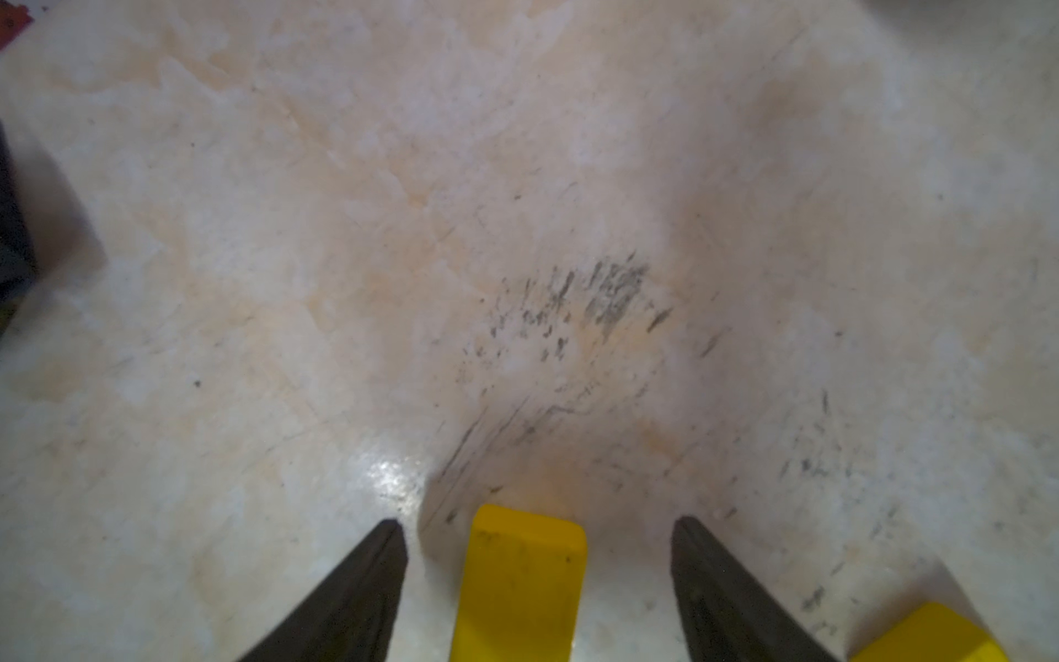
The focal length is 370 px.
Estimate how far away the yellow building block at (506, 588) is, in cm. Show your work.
Physical size ≈ 2.9 cm
Edges: (462, 581), (579, 601)
Apparent size = √((579 - 462)² + (601 - 581)²) = 119 px
Distance from the camera = focal length · physical size / apparent size = 370 · 2.9 / 119 = 9.0 cm
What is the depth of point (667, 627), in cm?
10.4
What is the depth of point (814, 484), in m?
0.10
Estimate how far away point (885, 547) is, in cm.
10.3
